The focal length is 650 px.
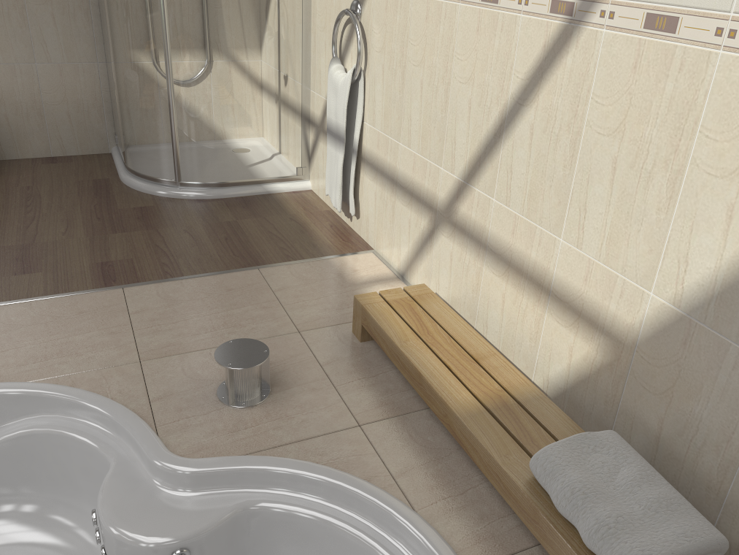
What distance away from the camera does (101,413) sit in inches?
67.4

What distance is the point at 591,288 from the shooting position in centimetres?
158

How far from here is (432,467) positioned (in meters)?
1.61

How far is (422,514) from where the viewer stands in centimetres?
147

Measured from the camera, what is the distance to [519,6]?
1.67 metres

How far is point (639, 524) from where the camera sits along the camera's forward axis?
1189 millimetres

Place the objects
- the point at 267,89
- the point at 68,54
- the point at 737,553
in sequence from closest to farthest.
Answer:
1. the point at 737,553
2. the point at 267,89
3. the point at 68,54

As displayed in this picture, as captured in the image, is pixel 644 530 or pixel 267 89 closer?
pixel 644 530

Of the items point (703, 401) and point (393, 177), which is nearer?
point (703, 401)

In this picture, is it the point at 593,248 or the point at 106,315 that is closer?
the point at 593,248

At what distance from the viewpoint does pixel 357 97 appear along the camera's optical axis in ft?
8.63

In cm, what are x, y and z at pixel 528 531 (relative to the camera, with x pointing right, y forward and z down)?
(36, 144, 57)

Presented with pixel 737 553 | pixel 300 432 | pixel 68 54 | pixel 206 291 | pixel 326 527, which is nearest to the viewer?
pixel 737 553

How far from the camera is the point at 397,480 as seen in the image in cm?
156

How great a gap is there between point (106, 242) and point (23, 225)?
422 mm

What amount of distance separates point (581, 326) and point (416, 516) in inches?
24.4

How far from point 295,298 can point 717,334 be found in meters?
1.42

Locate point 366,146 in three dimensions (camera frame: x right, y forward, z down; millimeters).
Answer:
(-12, 2659, -538)

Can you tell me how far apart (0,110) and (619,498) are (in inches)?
138

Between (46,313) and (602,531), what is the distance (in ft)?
5.96

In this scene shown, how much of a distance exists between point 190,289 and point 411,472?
1.16m

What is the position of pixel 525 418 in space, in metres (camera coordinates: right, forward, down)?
(0.38, 1.57, 0.34)

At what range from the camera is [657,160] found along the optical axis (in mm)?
1341
